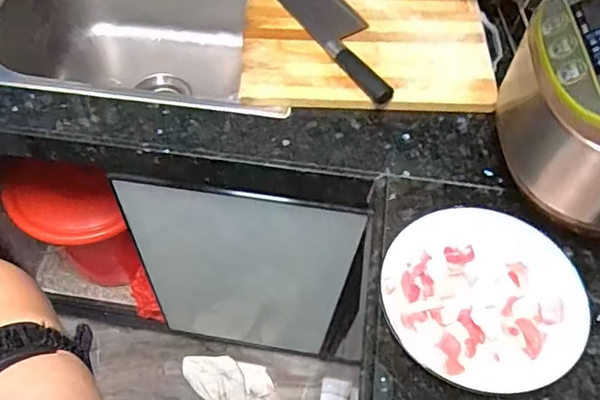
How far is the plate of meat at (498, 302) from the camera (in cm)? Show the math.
Endpoints: (381, 302), (589, 302)
Actual size ≈ 21.1 cm
Size in pixels = 589 − 381 = 208 px
Focal length ≈ 520 px
Distance from the camera = focal length × actual size / size in pixels = 520 × 21.1 / 208 = 52.8 cm
